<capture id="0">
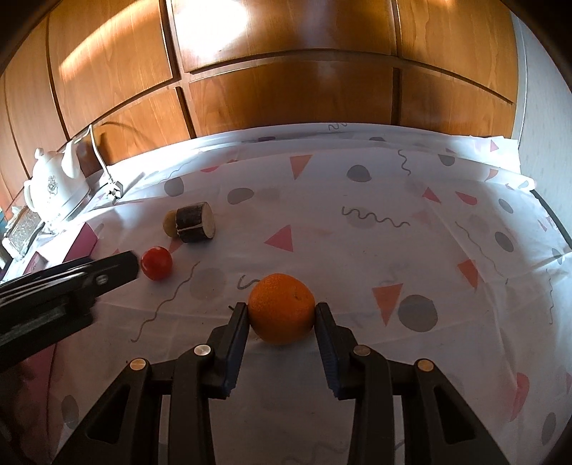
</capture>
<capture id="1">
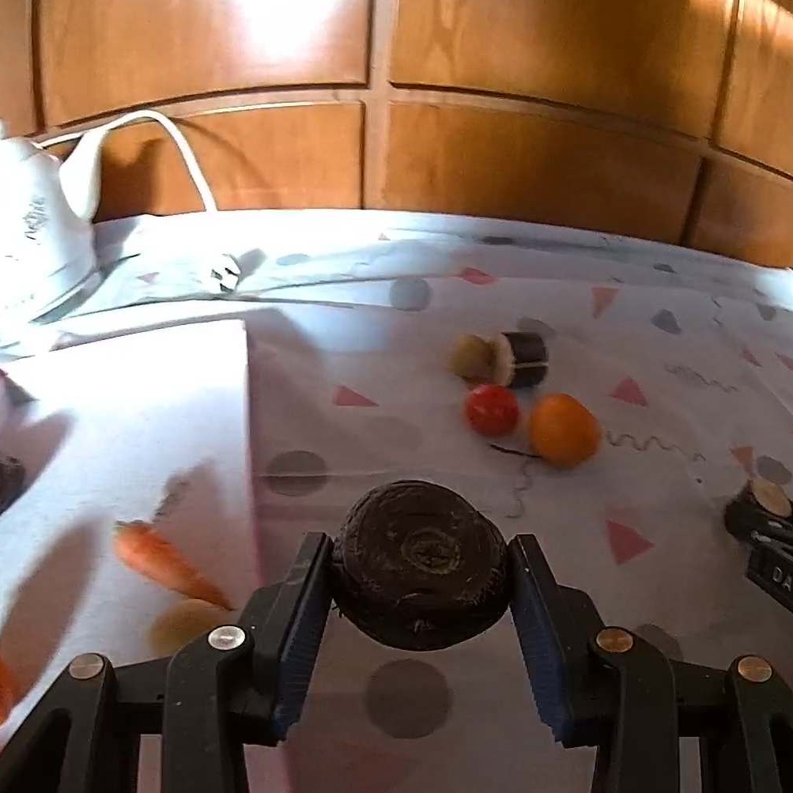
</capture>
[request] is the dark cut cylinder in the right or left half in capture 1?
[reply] right
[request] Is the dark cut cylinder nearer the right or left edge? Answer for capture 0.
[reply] left
